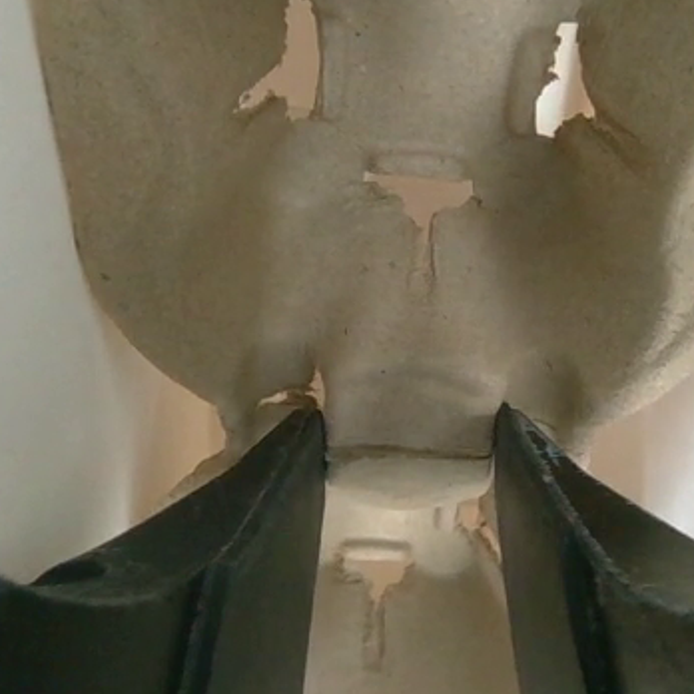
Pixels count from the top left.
Along the approach vector, what's the offset from the TCP to the moulded pulp cup carrier located at (451,140)?

Around 1.5 inches.

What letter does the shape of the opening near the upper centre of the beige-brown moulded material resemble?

The letter T

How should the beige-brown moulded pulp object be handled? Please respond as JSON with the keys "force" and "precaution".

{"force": "gentle", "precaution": "Avoid pulling at the torn openings and keep the material dry."}

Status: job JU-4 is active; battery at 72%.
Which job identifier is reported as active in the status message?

JU-4

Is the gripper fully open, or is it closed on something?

Closed on an object

